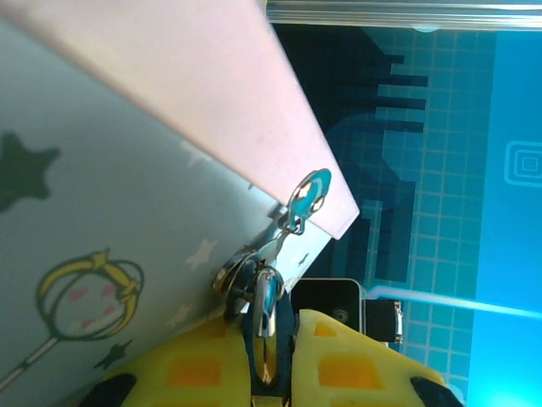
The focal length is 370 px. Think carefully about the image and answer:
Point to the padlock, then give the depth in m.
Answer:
[266, 304], 0.073 m

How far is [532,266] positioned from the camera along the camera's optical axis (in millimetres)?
595

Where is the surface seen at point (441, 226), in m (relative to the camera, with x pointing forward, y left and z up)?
(0.628, -0.290, -0.039)

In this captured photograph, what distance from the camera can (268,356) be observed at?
0.240 feet

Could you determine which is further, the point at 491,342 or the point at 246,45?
the point at 491,342

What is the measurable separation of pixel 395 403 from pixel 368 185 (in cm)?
62.4

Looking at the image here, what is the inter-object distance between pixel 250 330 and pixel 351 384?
0.02 metres

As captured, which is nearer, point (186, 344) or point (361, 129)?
point (186, 344)

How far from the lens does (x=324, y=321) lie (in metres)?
0.09

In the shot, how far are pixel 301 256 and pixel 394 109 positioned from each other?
61.6cm

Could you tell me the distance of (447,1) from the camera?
2.086 feet

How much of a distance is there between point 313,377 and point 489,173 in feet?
2.22

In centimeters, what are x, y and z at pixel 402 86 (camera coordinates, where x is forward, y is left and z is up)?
(66.9, -24.0, 21.4)

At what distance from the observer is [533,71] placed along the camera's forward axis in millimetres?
633

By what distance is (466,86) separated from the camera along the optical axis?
0.65 meters

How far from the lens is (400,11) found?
2.154ft

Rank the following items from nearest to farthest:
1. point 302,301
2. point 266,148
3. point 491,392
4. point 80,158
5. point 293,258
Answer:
point 80,158, point 266,148, point 293,258, point 302,301, point 491,392

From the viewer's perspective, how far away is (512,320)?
59.1 cm
